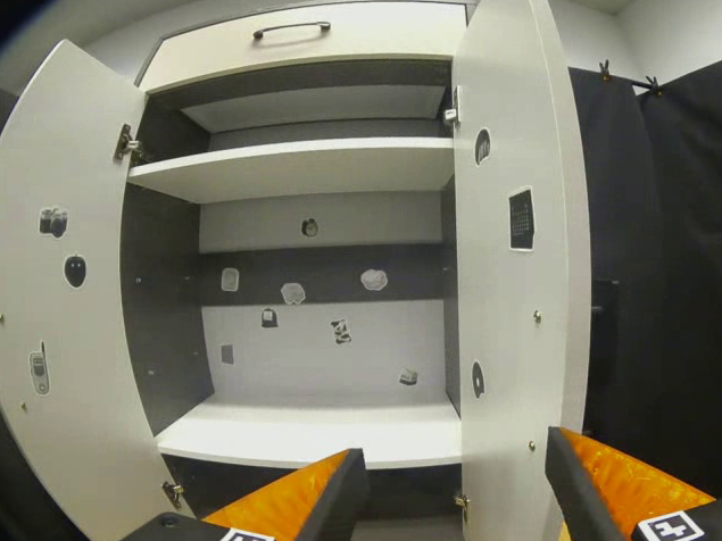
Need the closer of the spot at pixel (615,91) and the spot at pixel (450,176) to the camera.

The spot at pixel (450,176).

